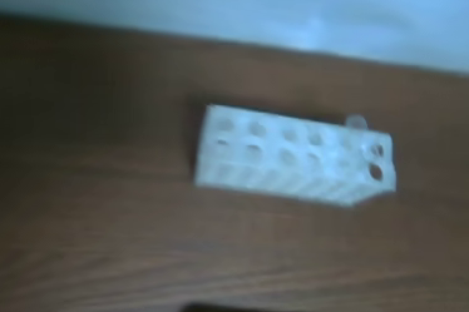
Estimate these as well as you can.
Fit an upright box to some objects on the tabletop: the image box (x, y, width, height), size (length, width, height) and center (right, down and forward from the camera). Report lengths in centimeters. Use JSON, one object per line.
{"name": "white perforated plastic basket", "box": [196, 105, 200, 100], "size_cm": [18.6, 5.8, 9.0], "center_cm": [5.4, 0.8, 42.7]}

